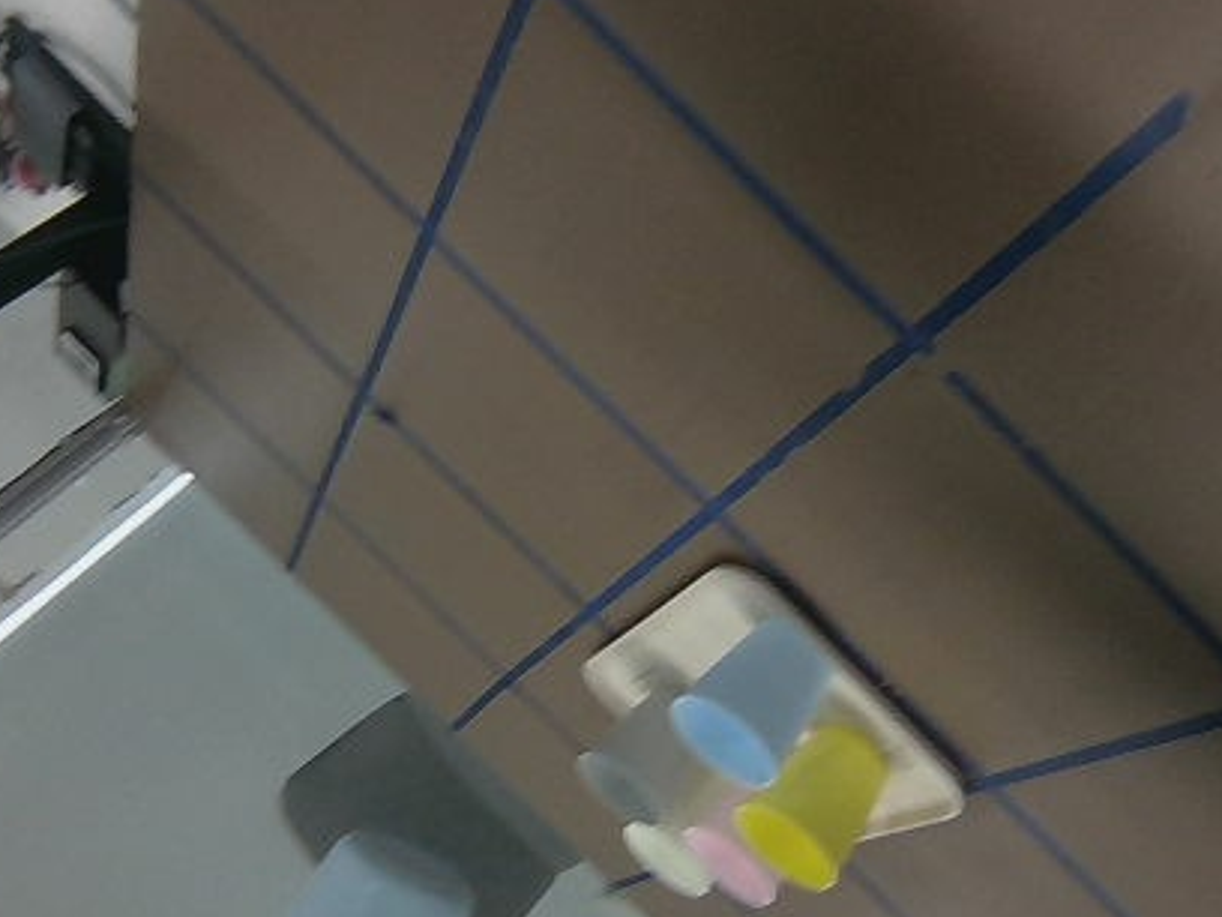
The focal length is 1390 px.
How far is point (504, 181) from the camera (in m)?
0.74
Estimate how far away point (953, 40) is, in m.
0.51
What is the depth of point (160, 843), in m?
2.16
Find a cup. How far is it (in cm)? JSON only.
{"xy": [804, 822], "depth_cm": 85.6}
